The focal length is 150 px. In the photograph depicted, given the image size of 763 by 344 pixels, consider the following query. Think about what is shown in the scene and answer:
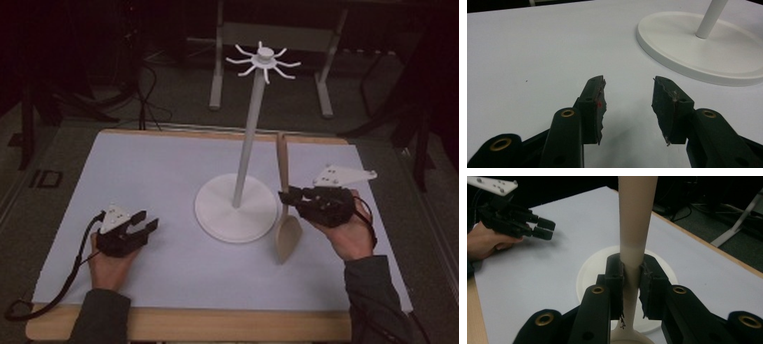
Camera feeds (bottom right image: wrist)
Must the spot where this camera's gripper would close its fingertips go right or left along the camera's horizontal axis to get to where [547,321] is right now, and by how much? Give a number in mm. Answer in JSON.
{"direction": "left", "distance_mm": 34}

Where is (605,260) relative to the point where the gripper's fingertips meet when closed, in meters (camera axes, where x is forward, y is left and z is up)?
(0.237, 0.030, 0.005)

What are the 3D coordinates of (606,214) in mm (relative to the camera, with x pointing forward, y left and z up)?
(499, 26, 150)

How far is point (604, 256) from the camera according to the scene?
0.357 metres

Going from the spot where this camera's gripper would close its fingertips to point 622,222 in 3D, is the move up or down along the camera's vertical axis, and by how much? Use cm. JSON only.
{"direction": "up", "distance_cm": 2.5}

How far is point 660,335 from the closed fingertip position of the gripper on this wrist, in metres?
0.199

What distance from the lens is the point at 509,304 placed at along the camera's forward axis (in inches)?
11.21

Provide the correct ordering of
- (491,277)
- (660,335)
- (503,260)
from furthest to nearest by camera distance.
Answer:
1. (503,260)
2. (491,277)
3. (660,335)

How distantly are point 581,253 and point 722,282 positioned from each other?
33.2 centimetres

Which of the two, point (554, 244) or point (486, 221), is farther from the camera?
point (554, 244)

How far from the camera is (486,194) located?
0.940 ft

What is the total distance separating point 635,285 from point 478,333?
30.7 cm

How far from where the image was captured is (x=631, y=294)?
0.103 m

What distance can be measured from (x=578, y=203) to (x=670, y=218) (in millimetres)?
1281

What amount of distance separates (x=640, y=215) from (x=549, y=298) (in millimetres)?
283

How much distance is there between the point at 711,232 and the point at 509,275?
1.645 meters

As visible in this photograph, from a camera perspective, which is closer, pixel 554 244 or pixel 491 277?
pixel 491 277

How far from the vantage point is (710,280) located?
335 millimetres

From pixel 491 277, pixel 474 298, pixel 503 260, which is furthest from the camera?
pixel 503 260

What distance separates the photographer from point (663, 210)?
162.5 cm

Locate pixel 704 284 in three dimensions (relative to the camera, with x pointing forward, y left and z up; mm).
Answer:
(328, -194, -53)

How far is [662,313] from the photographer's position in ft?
0.262

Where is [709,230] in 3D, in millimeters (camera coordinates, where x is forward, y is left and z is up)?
(1474, -927, 288)

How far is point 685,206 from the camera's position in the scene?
175.0cm

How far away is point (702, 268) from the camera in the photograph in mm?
357

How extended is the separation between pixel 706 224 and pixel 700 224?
66 millimetres

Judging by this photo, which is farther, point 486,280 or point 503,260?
point 503,260
